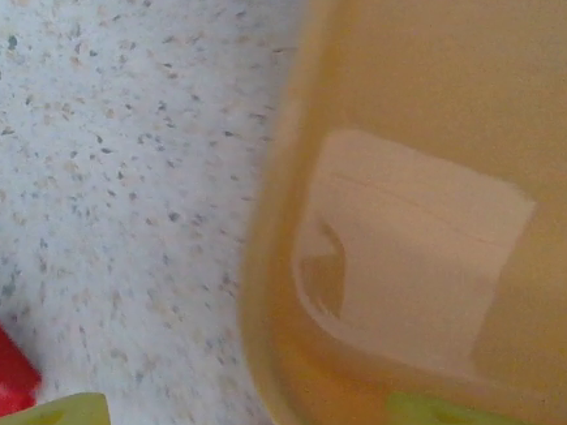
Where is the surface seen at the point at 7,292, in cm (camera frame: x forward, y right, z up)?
(16.7, -9.5, -2.8)

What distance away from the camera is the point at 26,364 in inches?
6.50

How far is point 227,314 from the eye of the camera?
17.3 centimetres

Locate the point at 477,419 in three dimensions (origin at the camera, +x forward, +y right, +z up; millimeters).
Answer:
(79, 29, -31)

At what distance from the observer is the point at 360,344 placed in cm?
17.1

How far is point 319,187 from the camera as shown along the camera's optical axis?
0.170 m

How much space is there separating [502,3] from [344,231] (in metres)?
0.090

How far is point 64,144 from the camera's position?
166 millimetres

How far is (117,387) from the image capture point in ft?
0.562

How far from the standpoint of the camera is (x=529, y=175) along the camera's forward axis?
0.174m

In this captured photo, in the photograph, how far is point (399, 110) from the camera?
0.559 ft

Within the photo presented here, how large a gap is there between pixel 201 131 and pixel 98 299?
67 mm

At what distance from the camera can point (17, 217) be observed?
16.6cm

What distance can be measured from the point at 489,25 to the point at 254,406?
149 millimetres

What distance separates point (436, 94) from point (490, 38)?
0.026 metres

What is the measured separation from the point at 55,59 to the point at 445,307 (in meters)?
0.154

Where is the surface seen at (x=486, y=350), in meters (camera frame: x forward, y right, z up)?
(0.175, 0.068, -0.046)

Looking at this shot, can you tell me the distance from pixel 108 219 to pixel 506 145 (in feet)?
0.437
